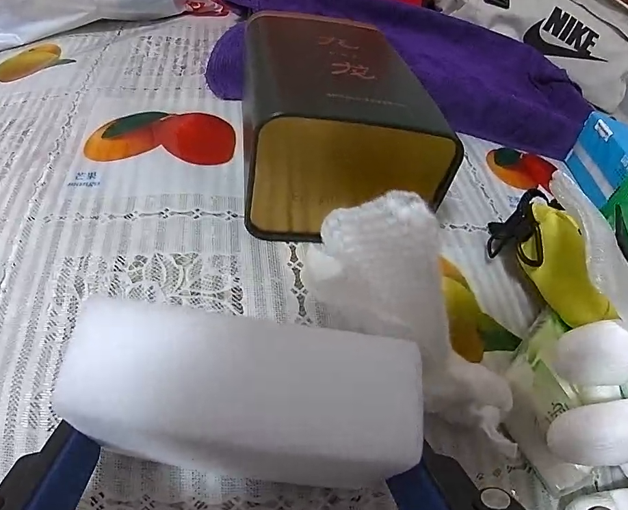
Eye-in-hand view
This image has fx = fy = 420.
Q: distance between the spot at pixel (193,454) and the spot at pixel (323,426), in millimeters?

That's roughly 31mm.

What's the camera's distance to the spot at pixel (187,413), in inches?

Its depth is about 3.1in.

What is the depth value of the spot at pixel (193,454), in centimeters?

About 8.5cm.

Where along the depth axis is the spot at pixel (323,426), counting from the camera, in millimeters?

Close to 82mm.

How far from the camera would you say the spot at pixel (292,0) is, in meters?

The spot at pixel (292,0) sits about 0.358m away.

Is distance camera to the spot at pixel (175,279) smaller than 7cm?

Nope

